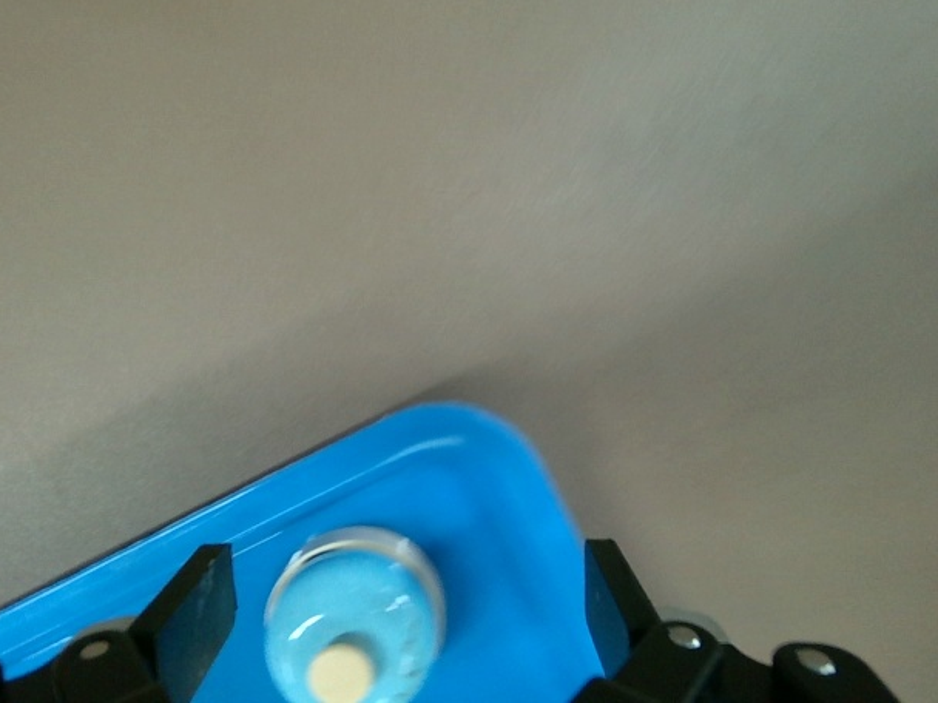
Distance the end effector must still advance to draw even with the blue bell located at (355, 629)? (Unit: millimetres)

26 mm.

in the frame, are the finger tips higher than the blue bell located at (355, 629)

Yes.

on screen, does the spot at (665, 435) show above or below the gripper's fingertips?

Above.

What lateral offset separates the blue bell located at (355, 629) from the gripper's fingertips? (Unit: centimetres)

1.9 cm to the left.

